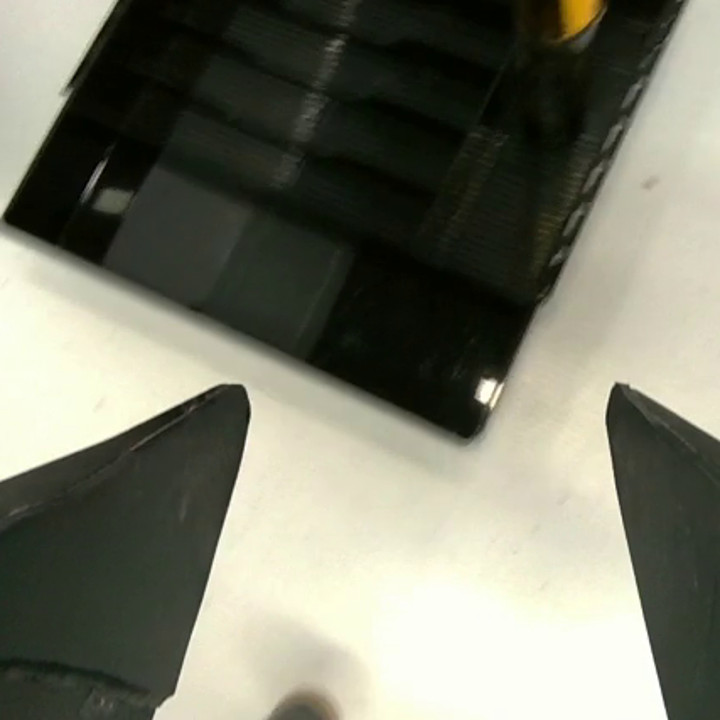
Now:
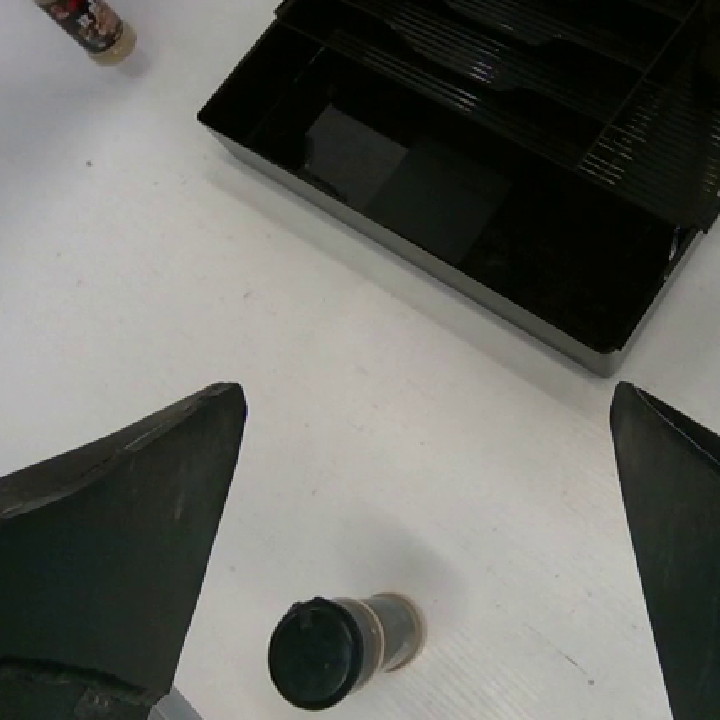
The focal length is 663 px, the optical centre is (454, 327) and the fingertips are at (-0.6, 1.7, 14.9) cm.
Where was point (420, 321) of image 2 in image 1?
[284, 412]
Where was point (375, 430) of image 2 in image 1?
[257, 532]
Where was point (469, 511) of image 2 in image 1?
[366, 596]
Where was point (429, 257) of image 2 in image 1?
[280, 352]
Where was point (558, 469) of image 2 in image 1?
[443, 543]
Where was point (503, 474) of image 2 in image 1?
[391, 555]
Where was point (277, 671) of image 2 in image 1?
out of view
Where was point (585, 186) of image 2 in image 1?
[423, 268]
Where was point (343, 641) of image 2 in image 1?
out of view
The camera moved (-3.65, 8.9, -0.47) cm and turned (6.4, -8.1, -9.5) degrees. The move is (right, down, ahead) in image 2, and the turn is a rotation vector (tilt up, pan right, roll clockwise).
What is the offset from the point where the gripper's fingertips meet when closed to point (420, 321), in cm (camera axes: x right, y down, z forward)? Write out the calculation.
Match in image 1: (284, 412)
Lens distortion: small
Corrected for the turn = (284, 412) rotated by (-6.4, 8.1, 9.5) degrees = (361, 464)
Parallax in y = 464 - 321 = 143 px
Pixels from centre = 464 - 327 = 137 px
Depth = (focal length * move down - pixels from centre * move ahead) / parallax = (663 * 8.9 - 137 * (-0.47)) / 143 = (5900.7 - (-64.39)) / 143 = 5965.09 / 143 = 41.7 cm
Right of the camera = (x - centre x) * depth / focal length = (420 - 454) * 41.7 / 663 = -2.1 cm
Down from the camera = (y - centre y) * depth / focal length = (321 - 327) * 41.7 / 663 = -0.4 cm
From the fingertips = (right, down, depth) - fingertips = (-2.1, -0.4, 41.7) - (-0.6, 1.7, 14.9) = (-1.5, -2.1, 26.8) cm
Between the fingers? no
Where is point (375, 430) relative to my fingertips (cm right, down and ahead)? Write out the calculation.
Match in image 1: (257, 532)
Lens distortion: small
Corrected for the turn = (257, 532) rotated by (-6.4, 8.1, 9.5) degrees = (313, 579)
Parallax in y = 579 - 430 = 149 px
Pixels from centre = 579 - 327 = 252 px
Depth = (focal length * move down - pixels from centre * move ahead) / parallax = (663 * 8.9 - 252 * (-0.47)) / 149 = (5900.7 - (-118.44)) / 149 = 6019.14 / 149 = 40.4 cm
Right of the camera = (x - centre x) * depth / focal length = (375 - 454) * 40.4 / 663 = -4.8 cm
Down from the camera = (y - centre y) * depth / focal length = (430 - 327) * 40.4 / 663 = 6.3 cm
From the fingertips = (right, down, depth) - fingertips = (-4.8, 6.3, 40.4) - (-0.6, 1.7, 14.9) = (-4.2, 4.6, 25.5) cm
Between the fingers? no
